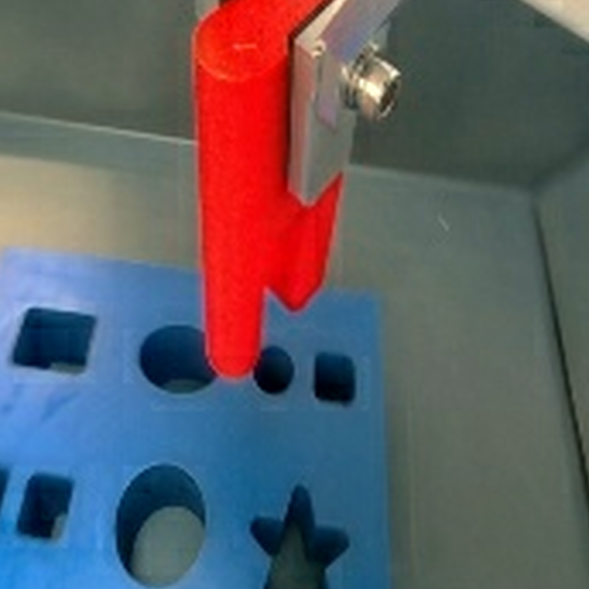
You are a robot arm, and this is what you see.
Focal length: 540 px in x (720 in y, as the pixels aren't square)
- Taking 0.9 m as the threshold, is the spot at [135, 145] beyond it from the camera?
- nope
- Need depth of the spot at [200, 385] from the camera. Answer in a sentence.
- The photo places the spot at [200, 385] at a depth of 0.338 m.
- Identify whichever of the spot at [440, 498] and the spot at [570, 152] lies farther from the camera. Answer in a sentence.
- Of the spot at [440, 498] and the spot at [570, 152], the more remote from the camera is the spot at [570, 152].
